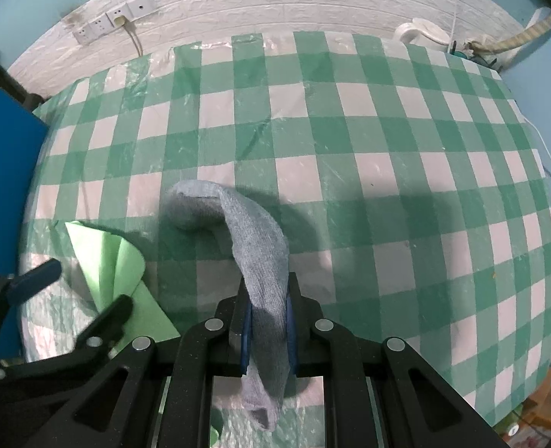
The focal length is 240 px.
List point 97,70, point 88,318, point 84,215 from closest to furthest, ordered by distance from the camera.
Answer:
point 88,318 → point 84,215 → point 97,70

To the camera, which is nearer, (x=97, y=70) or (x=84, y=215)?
(x=84, y=215)

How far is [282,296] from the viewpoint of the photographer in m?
0.097

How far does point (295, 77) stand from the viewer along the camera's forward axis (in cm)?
17.5

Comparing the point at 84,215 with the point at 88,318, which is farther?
the point at 84,215

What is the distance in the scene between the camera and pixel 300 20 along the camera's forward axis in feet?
1.723

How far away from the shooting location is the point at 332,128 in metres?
0.170

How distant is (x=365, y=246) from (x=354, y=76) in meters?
0.149

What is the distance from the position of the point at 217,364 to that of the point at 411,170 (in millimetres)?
181

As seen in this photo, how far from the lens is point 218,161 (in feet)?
0.551

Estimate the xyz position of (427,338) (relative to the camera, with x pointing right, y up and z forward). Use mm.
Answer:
(111, -83, 131)

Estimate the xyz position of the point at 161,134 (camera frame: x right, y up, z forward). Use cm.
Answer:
(-9.5, 7.6, 17.3)

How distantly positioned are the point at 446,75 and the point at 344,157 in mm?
176

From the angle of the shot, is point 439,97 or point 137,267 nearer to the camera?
point 137,267

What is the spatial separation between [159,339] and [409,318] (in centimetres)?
17.4

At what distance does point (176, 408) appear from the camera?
41 mm

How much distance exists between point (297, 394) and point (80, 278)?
189 millimetres

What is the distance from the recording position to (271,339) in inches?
3.63

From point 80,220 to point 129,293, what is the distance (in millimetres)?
87

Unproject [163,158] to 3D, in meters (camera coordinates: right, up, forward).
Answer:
(-0.089, 0.052, 0.169)

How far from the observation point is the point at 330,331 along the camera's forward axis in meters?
0.073

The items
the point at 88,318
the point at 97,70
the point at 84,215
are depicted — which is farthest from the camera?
the point at 97,70

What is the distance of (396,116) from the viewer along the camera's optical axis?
0.170 m
